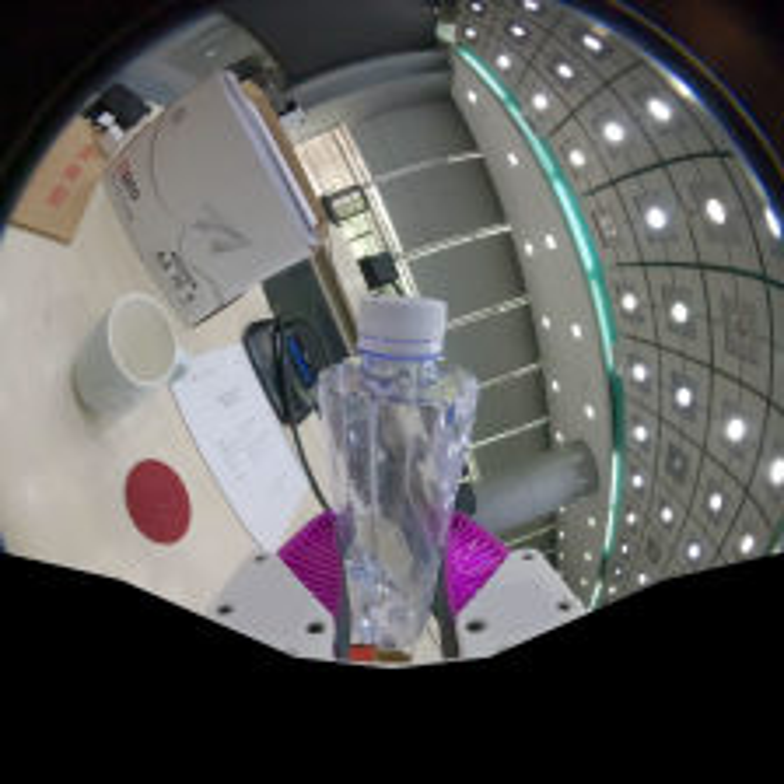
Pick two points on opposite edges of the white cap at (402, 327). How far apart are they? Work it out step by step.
True size ≈ 1.7 cm
Opposite edges: (402, 299), (402, 355)
Apparent size = 355 - 299 = 56 px
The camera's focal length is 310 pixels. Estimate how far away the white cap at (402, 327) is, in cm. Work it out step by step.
Distance = focal length · true size / apparent size = 310 · 1.7 / 56 = 9.4 cm
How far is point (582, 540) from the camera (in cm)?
509.7
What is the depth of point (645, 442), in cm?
248.7
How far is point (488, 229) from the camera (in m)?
4.475
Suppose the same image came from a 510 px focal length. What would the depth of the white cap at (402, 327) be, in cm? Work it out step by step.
Distance = focal length · true size / apparent size = 510 · 1.7 / 56 = 15.5 cm
